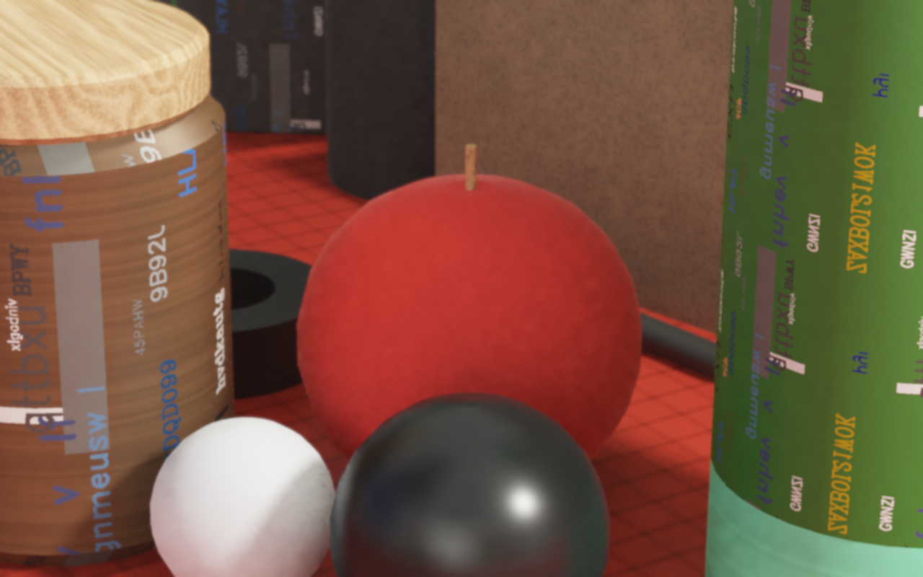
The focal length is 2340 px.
If you stretched a string from the ball at column 243, row 503 straight to pixel column 561, row 115, how long would it be?
0.220 m or so.
hey which is further back, pixel column 561, row 115 or the ball at column 243, row 503
Pixel column 561, row 115 lies farther out.
Please tell me the depth of pixel column 327, row 557 as seen from the camera.
0.524 m.
Let me know the depth of pixel column 71, row 143.
0.484 m from the camera.
What distance is there between pixel column 327, row 557 and pixel column 71, row 143?
Around 0.111 m.
What's the distance from my viewpoint to pixel column 121, row 112?
It's about 0.484 m away.
Please verify whether the lens is less than 1.1 m from pixel column 456, row 197.
yes
